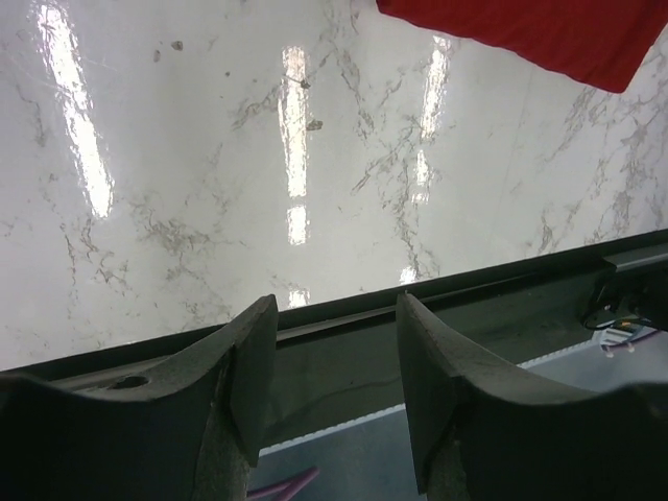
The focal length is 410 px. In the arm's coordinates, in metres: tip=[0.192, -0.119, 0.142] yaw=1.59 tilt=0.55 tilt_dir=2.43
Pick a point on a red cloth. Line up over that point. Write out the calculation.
Red cloth: pixel (590, 41)
Going straight down, the gripper lands at: (257, 191)
Gap right in the picture ≈ 0.242 m
Gap up in the picture ≈ 0.083 m
Picture right, in the arm's axes = (cos(yaw), sin(yaw)) = (cos(1.59), sin(1.59)) = (-0.019, 1.000)
Picture up, in the arm's axes = (-sin(yaw), cos(yaw)) = (-1.000, -0.019)
Move = gap right · picture right + gap up · picture up = 0.242 · (-0.019, 1.000) + 0.083 · (-1.000, -0.019) = (-0.088, 0.240) m
Target = tip + move = (0.192, -0.119) + (-0.088, 0.240) = (0.104, 0.121) m
Distance to move = √((-0.088)² + 0.240²) = 0.256 m
Lined up before moving (within 0.02 m)? 0.256 ≥ 0.02, so no
